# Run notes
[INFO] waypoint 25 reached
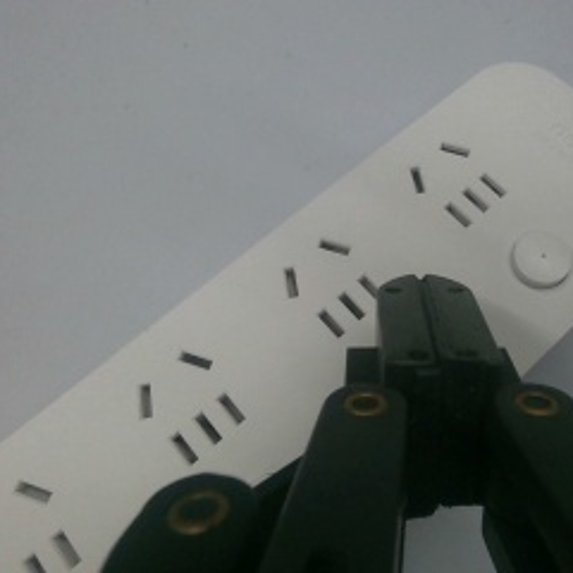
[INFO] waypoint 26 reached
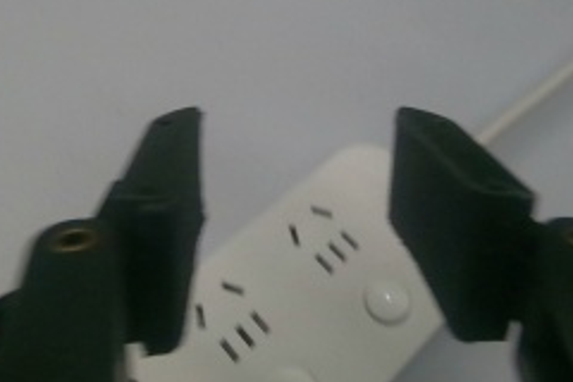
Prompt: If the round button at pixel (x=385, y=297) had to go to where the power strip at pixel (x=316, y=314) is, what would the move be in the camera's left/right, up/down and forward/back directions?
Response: left by 2.3 cm, down by 0.4 cm and back by 0.2 cm

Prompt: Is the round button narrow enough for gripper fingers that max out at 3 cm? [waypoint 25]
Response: yes

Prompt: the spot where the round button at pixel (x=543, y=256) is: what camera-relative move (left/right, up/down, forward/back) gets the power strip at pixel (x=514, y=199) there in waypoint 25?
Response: right by 0.5 cm, down by 1.5 cm and back by 0.6 cm

